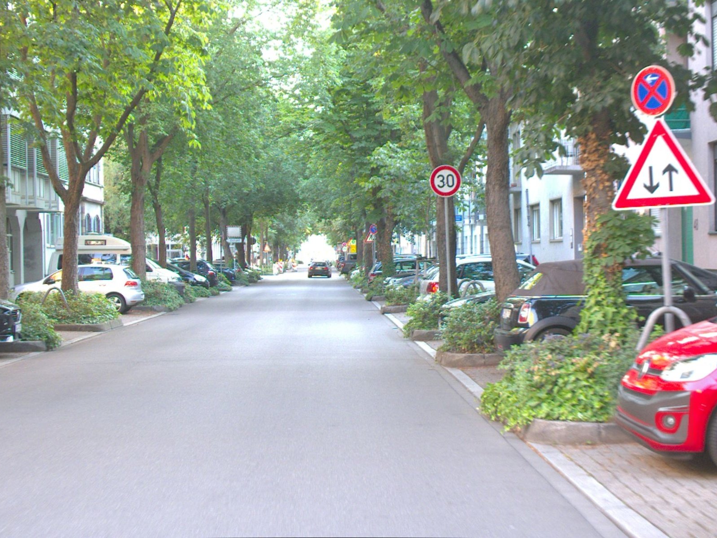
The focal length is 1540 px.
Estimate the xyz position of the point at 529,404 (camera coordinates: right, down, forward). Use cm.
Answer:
(147, 115, 1321)

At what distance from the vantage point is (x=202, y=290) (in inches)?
2247

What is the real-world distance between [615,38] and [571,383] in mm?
4297

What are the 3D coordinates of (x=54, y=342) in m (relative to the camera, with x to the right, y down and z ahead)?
(-5.33, 1.28, 26.81)

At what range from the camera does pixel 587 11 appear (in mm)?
13200

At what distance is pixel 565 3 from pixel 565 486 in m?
5.09

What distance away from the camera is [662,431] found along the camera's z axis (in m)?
10.2

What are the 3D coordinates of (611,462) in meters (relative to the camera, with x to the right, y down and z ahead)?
(1.85, 1.40, 11.23)

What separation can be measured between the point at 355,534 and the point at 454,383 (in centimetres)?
1017

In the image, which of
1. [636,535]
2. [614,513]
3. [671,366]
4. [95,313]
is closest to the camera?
[636,535]

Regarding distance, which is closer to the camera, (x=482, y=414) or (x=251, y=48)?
(x=482, y=414)

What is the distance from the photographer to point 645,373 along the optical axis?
433 inches

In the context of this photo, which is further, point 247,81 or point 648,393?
point 247,81

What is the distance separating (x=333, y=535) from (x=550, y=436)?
4409mm

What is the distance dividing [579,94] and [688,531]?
19.9 feet

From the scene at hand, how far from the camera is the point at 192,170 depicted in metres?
60.2

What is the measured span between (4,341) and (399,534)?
57.2ft

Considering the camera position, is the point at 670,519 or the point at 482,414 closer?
the point at 670,519

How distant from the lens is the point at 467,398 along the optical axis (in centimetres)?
1654

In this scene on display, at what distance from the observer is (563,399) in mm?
12579

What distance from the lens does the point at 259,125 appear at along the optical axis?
58687 mm

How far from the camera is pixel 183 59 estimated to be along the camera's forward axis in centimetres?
3373

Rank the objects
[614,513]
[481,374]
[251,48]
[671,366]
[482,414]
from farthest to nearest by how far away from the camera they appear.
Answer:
[251,48] > [481,374] > [482,414] > [671,366] > [614,513]
